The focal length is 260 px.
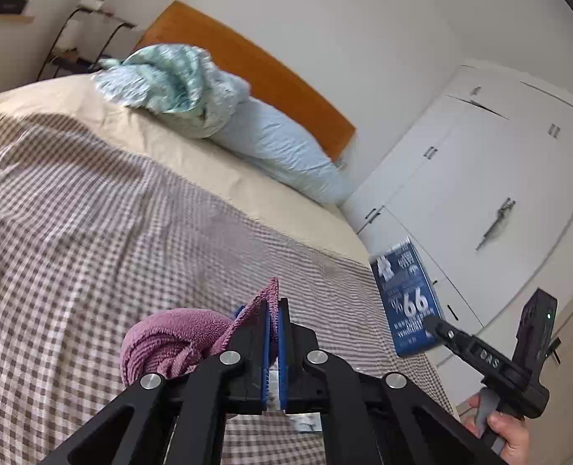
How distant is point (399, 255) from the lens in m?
0.28

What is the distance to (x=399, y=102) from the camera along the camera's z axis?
1941 millimetres

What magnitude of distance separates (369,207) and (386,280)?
198.9cm

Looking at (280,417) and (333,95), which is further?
(333,95)

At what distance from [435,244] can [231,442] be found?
1714mm

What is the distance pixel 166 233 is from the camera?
40.0 cm

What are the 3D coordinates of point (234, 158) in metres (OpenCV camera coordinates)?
(-0.228, -0.327, 1.077)

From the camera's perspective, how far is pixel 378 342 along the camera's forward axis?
26.18 inches

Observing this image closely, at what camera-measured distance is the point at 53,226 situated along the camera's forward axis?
0.23 meters

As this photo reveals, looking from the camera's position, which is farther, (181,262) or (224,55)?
(224,55)

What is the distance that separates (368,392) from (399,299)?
22.3 cm

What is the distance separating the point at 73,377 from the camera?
13.8 centimetres

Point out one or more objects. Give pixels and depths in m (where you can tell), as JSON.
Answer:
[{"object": "purple towel", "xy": [176, 343]}, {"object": "checked bedspread", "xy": [67, 235], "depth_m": 0.236}]

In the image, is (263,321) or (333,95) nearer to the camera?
(263,321)

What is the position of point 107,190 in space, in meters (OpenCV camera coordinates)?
(-0.306, -0.076, 0.357)

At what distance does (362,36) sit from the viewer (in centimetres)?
152.4

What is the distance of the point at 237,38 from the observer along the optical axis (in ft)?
4.34

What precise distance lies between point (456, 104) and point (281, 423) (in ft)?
8.49
